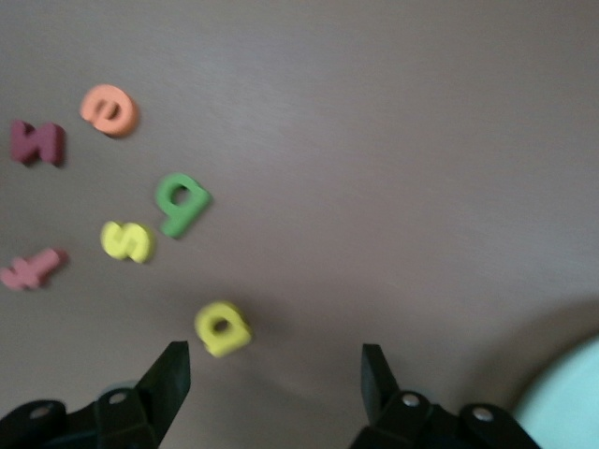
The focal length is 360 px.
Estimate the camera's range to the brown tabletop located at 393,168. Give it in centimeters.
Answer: About 20.5 centimeters from the camera.
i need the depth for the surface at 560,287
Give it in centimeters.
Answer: I'd estimate 20.6 centimeters.
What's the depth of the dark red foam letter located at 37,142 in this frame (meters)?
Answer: The camera is 0.196 meters from the dark red foam letter located at 37,142.
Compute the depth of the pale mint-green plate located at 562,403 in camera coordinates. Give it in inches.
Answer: 7.7 inches or so.
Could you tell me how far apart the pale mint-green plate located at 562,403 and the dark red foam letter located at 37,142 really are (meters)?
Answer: About 0.320 meters.
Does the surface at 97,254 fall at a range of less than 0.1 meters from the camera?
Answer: no
